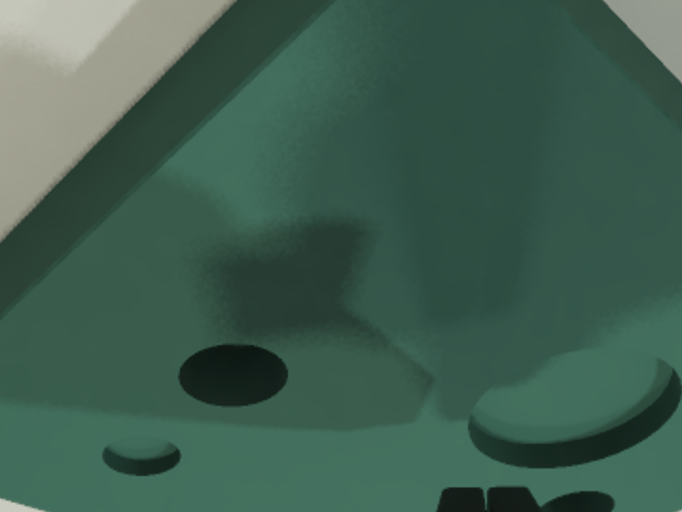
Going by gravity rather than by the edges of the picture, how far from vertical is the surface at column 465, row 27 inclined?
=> 90 degrees
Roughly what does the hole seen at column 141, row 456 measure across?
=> 14 millimeters
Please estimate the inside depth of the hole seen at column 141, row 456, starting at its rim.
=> 3 millimeters
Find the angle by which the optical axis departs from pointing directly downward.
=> 48 degrees
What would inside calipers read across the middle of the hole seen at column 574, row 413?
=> 41 millimeters
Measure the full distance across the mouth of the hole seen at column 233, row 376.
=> 18 millimeters
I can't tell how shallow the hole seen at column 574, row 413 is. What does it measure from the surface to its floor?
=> 6 millimeters
